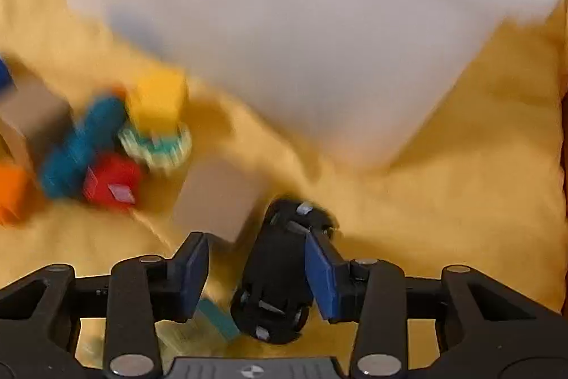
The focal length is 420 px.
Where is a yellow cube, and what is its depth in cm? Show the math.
Pixel: (155, 104)
Edges: (126, 102), (185, 102)
Size in pixels = 185 − 126 = 59 px
Physical size ≈ 2.7 cm
Distance = focal length × physical size ÷ size in pixels = 420 × 2.7 ÷ 59 = 19.2 cm
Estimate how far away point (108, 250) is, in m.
0.16
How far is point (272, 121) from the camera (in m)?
0.22
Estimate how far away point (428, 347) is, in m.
0.15
